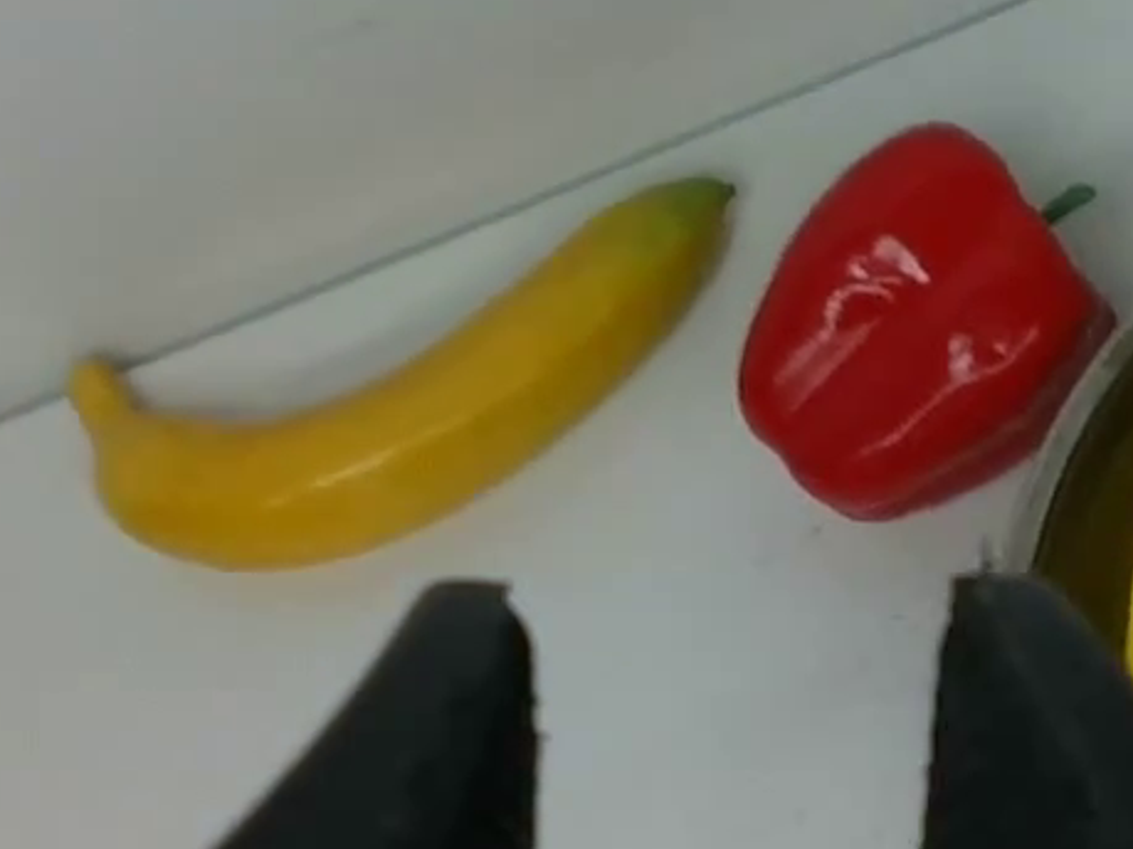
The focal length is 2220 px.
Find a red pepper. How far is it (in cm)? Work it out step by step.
Location: (929, 327)
Opposite edges: (778, 451), (1047, 215)
Apparent size = √((1047 − 778)² + (451 − 215)²) = 358 px
Actual size ≈ 8.4 cm
Depth = focal length × actual size / apparent size = 2220 × 8.4 / 358 = 52.1 cm
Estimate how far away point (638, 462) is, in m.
0.576
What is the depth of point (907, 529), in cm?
55.3
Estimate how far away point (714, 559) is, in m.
0.558
